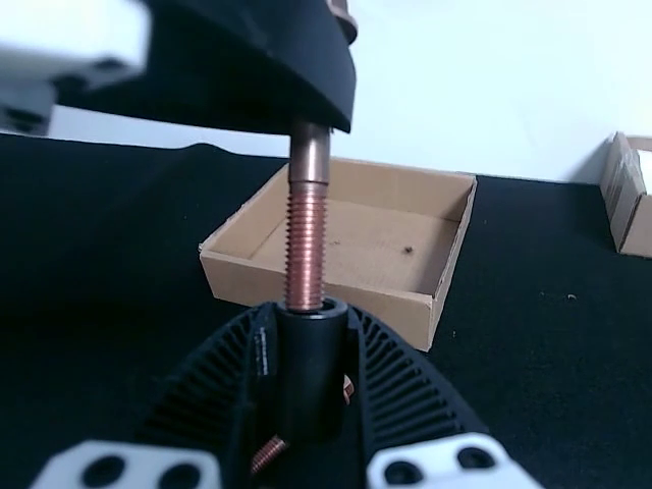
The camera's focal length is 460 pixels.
Behind the spot at [188, 333], at a greater camera distance, sits the spot at [383, 113], by 13 cm.
The depth of the sleeve at [307, 366] is 12 cm.
Given the spot at [432, 370] and the spot at [592, 21], the farther one from the lens is the spot at [592, 21].
From the lens, the spot at [477, 263] is about 34 cm away.
Relative to the camera, the spot at [123, 452] sits at a depth of 7 cm.
The range from the camera to the spot at [90, 267] is 37 cm.
